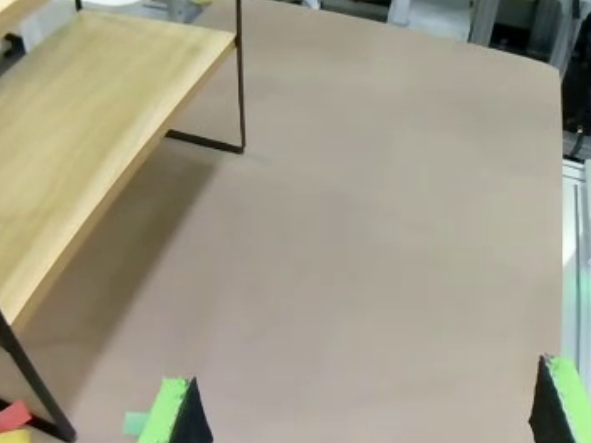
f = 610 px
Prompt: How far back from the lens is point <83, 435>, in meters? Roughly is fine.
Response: about 0.48 meters

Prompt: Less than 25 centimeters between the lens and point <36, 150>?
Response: no

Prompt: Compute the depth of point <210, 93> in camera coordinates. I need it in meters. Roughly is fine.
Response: about 0.82 meters

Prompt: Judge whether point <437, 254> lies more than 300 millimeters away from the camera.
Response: yes

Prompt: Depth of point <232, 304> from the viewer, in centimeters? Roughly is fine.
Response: about 58 centimeters

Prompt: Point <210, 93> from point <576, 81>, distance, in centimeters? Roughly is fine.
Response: about 185 centimeters

